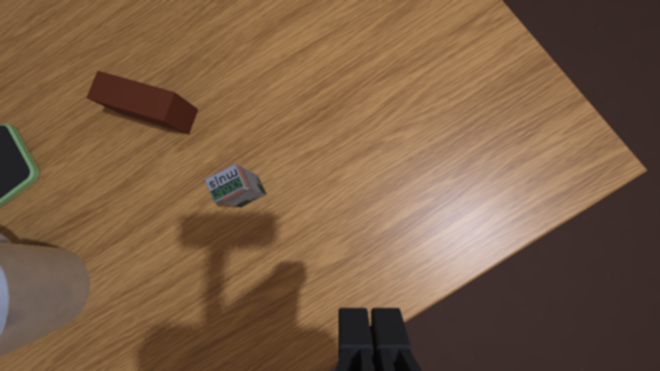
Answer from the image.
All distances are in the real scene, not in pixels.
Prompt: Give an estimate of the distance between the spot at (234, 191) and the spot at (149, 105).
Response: 0.11 m

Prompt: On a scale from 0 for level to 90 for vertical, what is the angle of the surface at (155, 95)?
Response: 0 degrees

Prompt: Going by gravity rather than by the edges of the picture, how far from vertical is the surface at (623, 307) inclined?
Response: 90 degrees

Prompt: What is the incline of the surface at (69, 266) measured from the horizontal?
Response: 81 degrees

